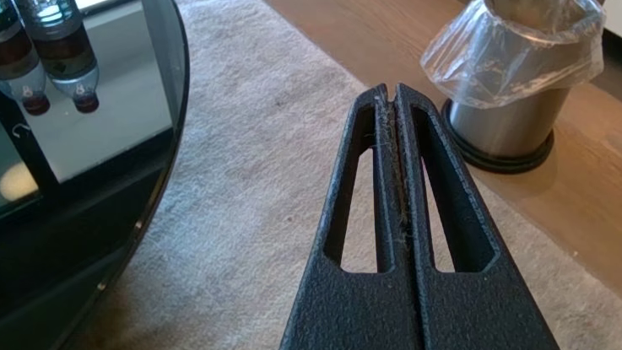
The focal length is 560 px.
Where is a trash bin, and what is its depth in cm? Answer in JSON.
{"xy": [517, 50], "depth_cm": 84.4}
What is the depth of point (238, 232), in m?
0.931
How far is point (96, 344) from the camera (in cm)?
79.2
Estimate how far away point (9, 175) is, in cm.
41.6
